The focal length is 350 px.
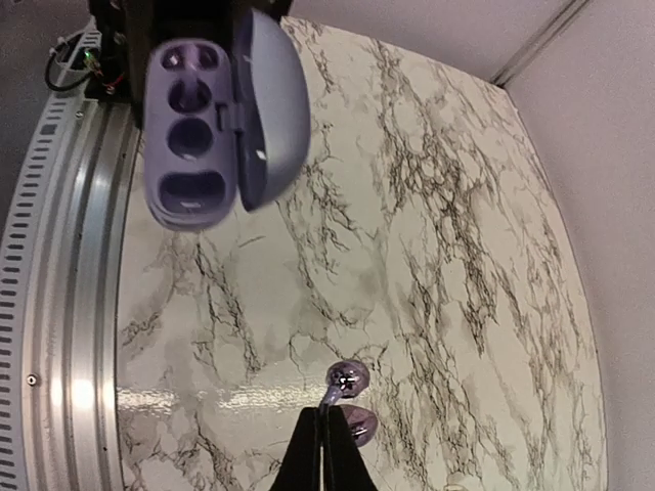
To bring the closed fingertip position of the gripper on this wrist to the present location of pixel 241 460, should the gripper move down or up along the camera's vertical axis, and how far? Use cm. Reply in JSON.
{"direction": "down", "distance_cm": 12.8}

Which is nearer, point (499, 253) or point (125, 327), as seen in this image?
point (125, 327)

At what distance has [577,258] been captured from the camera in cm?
54.5

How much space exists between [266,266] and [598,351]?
0.599 m

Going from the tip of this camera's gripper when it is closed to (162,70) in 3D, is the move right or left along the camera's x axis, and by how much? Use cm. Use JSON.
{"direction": "left", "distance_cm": 4.9}

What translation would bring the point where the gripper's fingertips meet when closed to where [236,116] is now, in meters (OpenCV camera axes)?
(-0.025, -0.089, 0.004)

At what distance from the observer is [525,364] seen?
15.68 inches

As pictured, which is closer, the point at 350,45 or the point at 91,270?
the point at 91,270

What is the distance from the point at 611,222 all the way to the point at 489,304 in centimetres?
34.4

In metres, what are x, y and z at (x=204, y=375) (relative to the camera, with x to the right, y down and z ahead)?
(-0.095, 0.110, 0.268)

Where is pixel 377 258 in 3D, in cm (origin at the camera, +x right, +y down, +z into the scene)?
(6.2, 1.6, 37.5)

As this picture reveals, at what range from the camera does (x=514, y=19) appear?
574 mm

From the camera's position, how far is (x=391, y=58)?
0.551 metres

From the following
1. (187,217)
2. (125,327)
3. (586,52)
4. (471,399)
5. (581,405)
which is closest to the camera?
(187,217)

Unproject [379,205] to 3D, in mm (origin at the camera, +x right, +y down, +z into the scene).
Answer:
(70, -44, 405)

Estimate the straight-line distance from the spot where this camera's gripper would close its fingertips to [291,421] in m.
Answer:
0.212

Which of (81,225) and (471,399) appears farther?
(471,399)

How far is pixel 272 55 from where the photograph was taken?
0.084m

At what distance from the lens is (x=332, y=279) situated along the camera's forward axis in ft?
1.134

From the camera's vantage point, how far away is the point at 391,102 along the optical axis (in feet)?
1.623

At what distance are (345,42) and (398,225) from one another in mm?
339

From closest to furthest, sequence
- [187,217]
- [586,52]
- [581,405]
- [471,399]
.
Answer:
[187,217], [471,399], [581,405], [586,52]

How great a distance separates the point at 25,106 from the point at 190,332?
1.082 feet

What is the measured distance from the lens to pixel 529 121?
0.666 meters

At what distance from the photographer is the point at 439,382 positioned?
34.4 centimetres

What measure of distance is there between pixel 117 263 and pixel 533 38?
89.2 centimetres

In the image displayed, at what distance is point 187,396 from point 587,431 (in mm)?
592
